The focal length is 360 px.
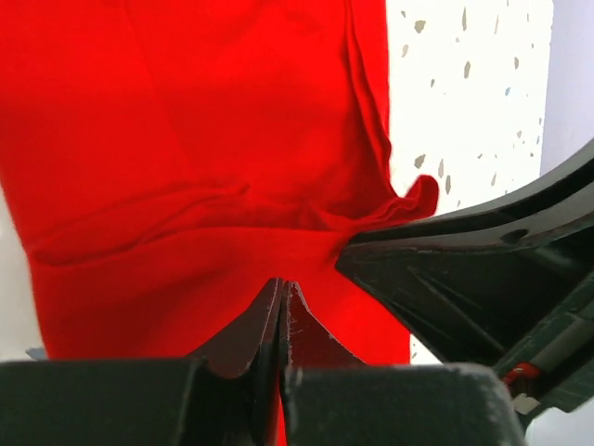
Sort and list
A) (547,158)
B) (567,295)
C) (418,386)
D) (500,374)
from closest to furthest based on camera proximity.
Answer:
1. (418,386)
2. (567,295)
3. (500,374)
4. (547,158)

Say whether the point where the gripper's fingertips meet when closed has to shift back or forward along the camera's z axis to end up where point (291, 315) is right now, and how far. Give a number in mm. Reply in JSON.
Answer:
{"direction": "back", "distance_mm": 47}

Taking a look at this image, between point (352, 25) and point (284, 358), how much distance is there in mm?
210

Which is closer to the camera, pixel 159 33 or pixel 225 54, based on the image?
pixel 159 33

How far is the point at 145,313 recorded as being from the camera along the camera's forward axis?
6.30 inches

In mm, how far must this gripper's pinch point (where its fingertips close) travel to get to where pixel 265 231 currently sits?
54

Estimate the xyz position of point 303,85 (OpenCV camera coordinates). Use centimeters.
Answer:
(0.1, -7.9, 20.2)

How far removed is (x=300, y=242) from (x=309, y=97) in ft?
0.271

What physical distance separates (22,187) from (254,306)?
3.68 inches

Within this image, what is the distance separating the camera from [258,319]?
0.322ft

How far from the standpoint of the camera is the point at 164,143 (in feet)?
0.517

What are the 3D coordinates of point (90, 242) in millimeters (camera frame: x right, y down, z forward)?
(-84, 6, 142)

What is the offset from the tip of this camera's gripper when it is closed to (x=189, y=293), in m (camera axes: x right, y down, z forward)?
(-0.046, 0.008, 0.025)

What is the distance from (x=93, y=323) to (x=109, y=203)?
49 mm

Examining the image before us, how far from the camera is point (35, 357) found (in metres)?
0.145

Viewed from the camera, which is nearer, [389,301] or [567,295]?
[567,295]

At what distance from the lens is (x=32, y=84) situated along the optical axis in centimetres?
12.3

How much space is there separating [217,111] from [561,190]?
0.497 feet

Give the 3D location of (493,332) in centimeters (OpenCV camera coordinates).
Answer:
(7.6, 4.2, 14.3)

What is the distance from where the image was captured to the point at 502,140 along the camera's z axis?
1.422 feet

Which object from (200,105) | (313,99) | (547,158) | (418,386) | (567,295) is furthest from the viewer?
(547,158)

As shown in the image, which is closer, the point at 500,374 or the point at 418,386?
the point at 418,386

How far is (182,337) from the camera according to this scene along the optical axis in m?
0.173

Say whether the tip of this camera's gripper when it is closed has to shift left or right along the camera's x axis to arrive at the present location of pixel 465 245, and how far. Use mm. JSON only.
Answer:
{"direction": "right", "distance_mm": 71}

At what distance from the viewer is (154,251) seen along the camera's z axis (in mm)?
159

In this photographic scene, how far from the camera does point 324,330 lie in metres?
0.092

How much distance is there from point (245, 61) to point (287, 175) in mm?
63
